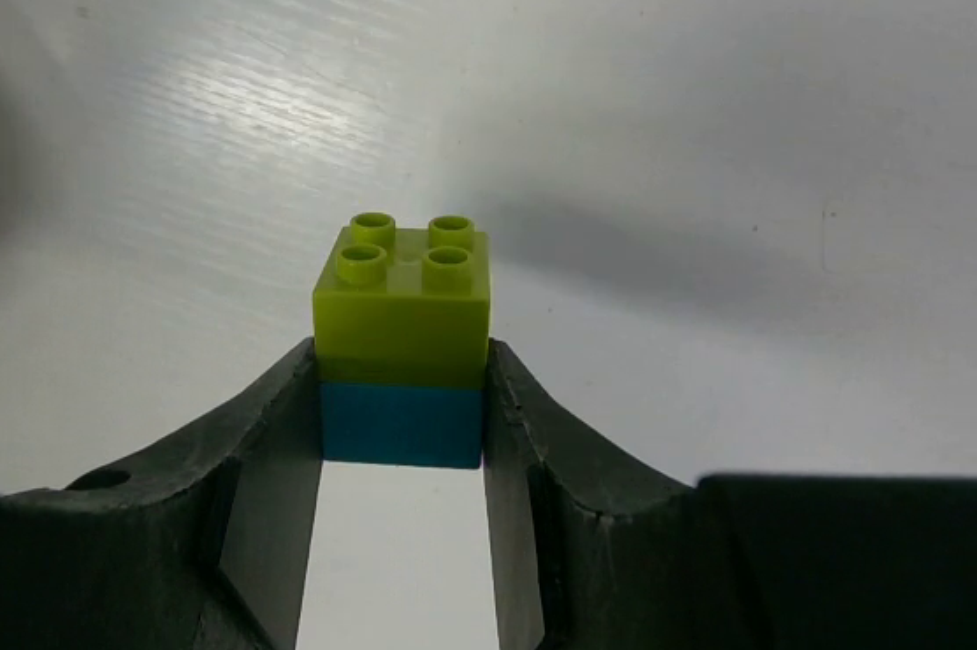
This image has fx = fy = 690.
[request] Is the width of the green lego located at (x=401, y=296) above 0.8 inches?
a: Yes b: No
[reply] a
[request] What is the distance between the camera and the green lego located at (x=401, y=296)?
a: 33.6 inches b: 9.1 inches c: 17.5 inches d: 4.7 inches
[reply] d
